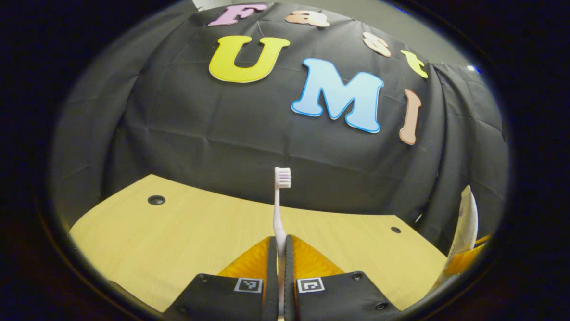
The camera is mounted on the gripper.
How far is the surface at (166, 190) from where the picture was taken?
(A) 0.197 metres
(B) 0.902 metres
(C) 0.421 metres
C
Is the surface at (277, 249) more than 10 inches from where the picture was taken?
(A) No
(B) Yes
A
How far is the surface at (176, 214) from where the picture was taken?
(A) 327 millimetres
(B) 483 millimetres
A
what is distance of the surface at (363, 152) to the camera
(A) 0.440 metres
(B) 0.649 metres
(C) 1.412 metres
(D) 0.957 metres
B
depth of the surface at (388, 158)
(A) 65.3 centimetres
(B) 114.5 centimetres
A
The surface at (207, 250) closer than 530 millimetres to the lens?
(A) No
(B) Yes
B
